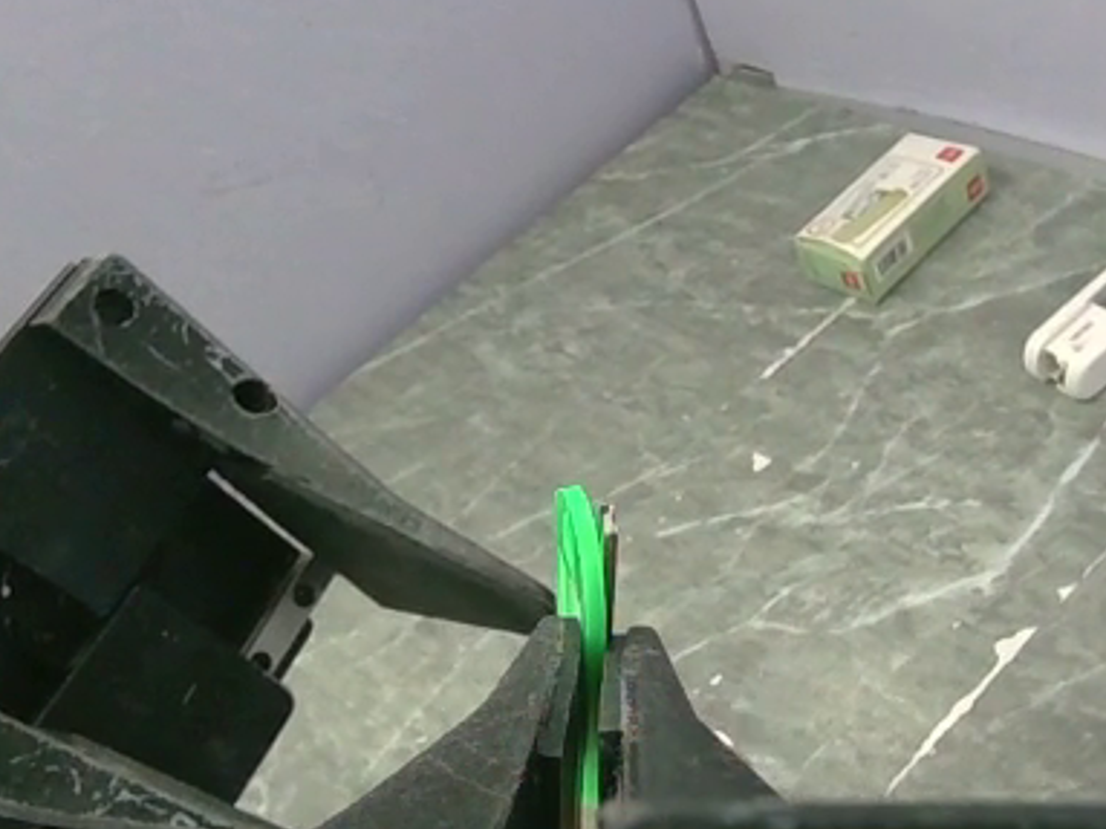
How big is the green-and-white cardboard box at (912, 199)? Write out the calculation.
Physical size ≈ 11.9 cm
Edge pixels: (819, 283), (970, 148)
Apparent size = √((970 − 819)² + (283 − 148)²) = 203 px
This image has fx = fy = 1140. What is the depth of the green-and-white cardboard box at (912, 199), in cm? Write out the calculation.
Depth = focal length × physical size ÷ apparent size = 1140 × 11.9 ÷ 203 = 66.8 cm
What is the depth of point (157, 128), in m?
0.686
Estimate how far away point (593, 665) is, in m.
0.127
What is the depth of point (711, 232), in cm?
77.1
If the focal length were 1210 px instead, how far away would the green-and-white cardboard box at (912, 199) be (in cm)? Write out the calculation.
Depth = focal length × physical size ÷ apparent size = 1210 × 11.9 ÷ 203 = 70.9 cm
